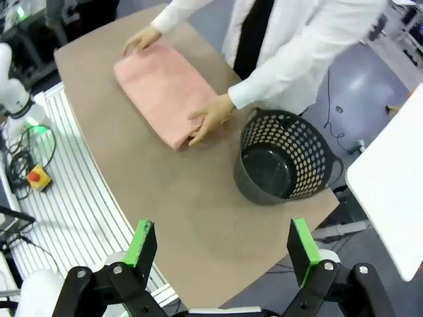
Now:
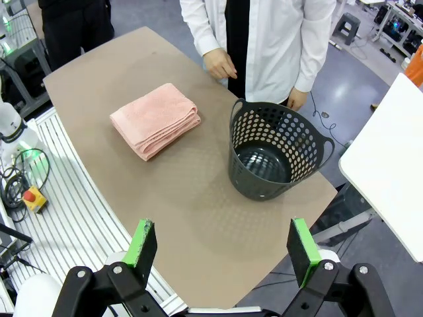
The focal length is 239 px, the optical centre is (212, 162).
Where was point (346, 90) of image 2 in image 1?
[363, 87]
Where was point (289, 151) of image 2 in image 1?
[297, 159]
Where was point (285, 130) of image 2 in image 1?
[297, 138]
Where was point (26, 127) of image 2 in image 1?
[33, 103]
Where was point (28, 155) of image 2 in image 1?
[34, 131]
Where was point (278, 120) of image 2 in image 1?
[291, 128]
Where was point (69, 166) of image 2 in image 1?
[75, 145]
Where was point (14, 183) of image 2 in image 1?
[20, 159]
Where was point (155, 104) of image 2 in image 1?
[167, 94]
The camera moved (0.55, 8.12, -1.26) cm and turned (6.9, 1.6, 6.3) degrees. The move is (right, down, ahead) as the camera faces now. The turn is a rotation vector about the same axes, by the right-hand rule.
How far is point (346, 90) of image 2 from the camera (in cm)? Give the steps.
Same point in image 1: (363, 87)
Lens distortion: too large to triangulate
Depth: about 229.8 cm
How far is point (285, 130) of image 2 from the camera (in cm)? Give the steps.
Same point in image 1: (297, 138)
Lens distortion: small
Corrected for the turn = (297, 138) rotated by (-6.9, -1.6, -6.3) degrees = (287, 158)
Parallax in y = 158 - 130 = 28 px
Pixels from centre = 158 - 162 = -4 px
Depth = (focal length * move down - pixels from centre * move ahead) / parallax = (239 * 8.12 - (-4) * (-1.26)) / 28 = (1940.68 - 5.04) / 28 = 1935.64 / 28 = 69.1 cm
